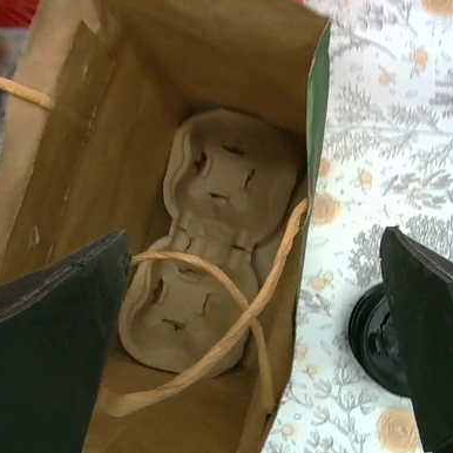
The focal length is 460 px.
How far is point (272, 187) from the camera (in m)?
0.357
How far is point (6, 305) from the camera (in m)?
0.086
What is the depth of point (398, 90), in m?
0.439
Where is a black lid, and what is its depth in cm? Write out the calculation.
Pixel: (371, 333)
Endpoints: (362, 297), (384, 387)
Apparent span = sqrt((384 - 362)^2 + (387 - 297)^2) = 93 px
Physical span: about 7.2 cm
Depth = focal length * physical span / apparent span = 460 * 7.2 / 93 = 35.6 cm
